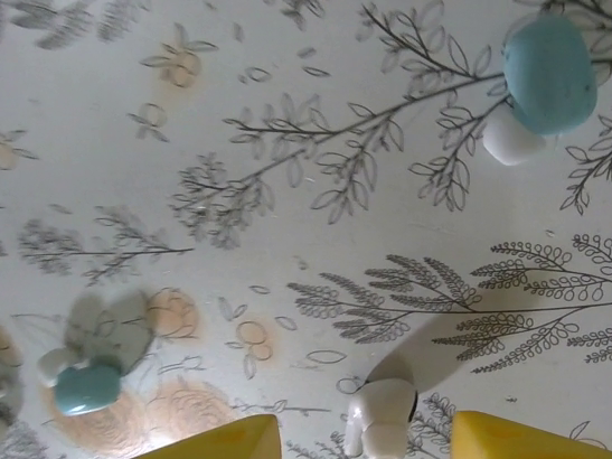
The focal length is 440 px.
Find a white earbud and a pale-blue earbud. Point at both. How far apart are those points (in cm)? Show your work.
White earbud: at (380, 420), depth ~ 11.4 cm
Pale-blue earbud: at (88, 386), depth ~ 13.6 cm
Offset across the image ~ 9.1 cm
Depth offset = 13.6 - 11.4 = 2.2 cm
Total distance = sqrt(offset across the image**2 + depth offset**2) = sqrt(9.1**2 + 2.2**2) = 9.4 cm
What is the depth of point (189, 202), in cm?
11.8
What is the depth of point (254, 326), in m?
0.128
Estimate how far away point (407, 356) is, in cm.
12.1
